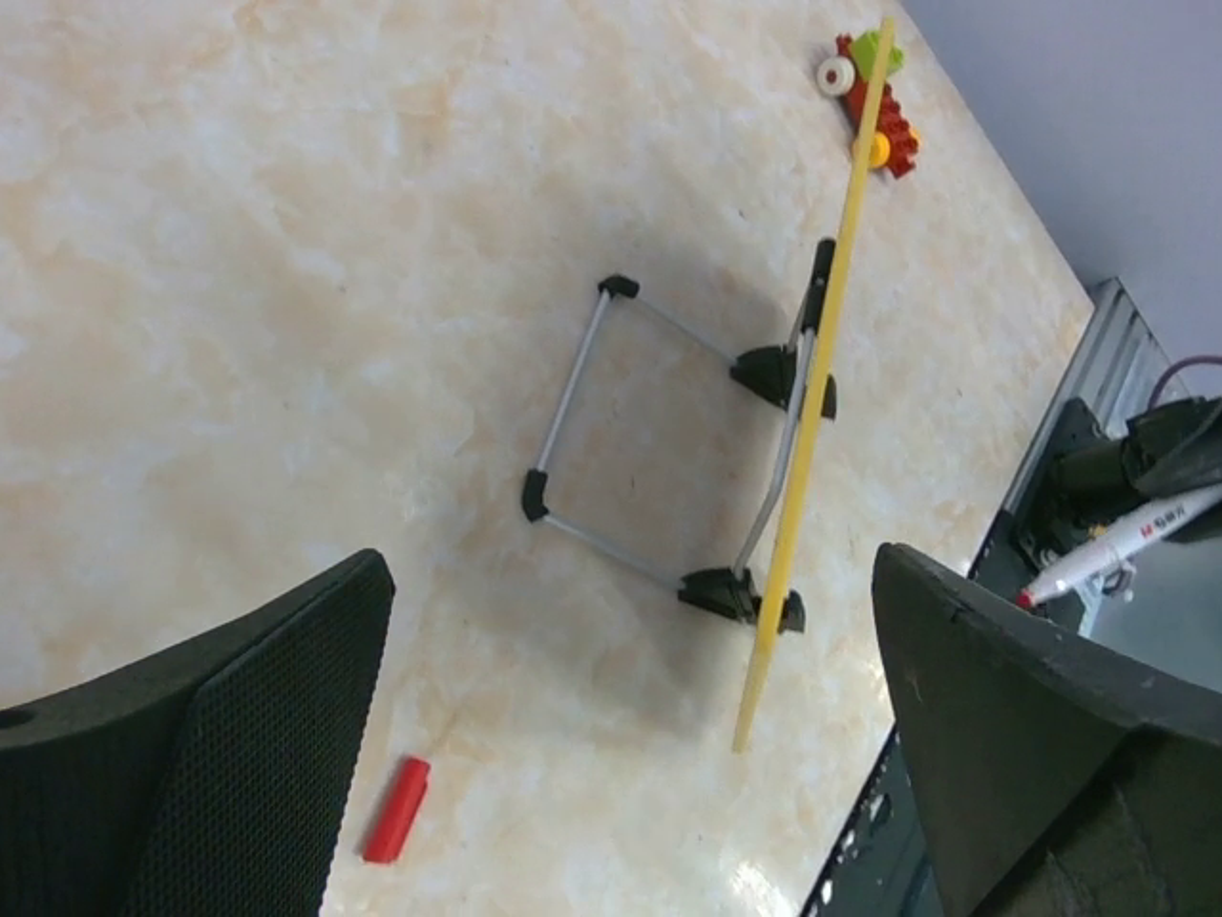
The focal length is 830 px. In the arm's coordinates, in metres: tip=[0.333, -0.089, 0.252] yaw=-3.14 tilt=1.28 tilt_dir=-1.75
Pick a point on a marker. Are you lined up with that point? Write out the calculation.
Marker: at (1167, 514)
Where the gripper would land if lowered straight down: (335, 676)
Error right in the picture ≈ 0.188 m
Error up in the picture ≈ 0.039 m
Picture right, in the arm's axes = (cos(yaw), sin(yaw)) = (cos(-3.14), sin(-3.14)) = (-1.000, -0.002)
Picture up, in the arm's axes = (-sin(yaw), cos(yaw)) = (0.002, -1.000)
Move = error right × picture right + error up × picture up = 0.188 × (-1.000, -0.002) + 0.039 × (0.002, -1.000) = (-0.188, -0.039) m
New position = tip + move = (0.333, -0.089) + (-0.188, -0.039) = (0.145, -0.128) m
Length of the move = √((-0.188)² + (-0.039)²) = 0.192 m
Lined up (within 0.02 m)? 0.192 ≥ 0.02, so no
